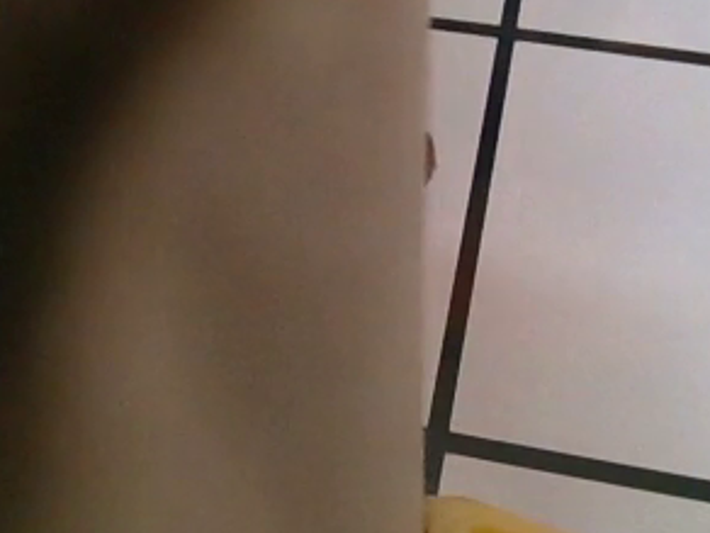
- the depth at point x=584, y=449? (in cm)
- 17.3cm.
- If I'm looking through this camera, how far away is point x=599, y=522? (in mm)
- 167mm.
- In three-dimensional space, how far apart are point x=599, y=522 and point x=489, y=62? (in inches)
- 4.1in.
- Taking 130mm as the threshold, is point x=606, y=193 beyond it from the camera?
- Yes.
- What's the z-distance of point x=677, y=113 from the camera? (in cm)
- 20.9cm.
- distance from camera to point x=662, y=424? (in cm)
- 17.4cm.
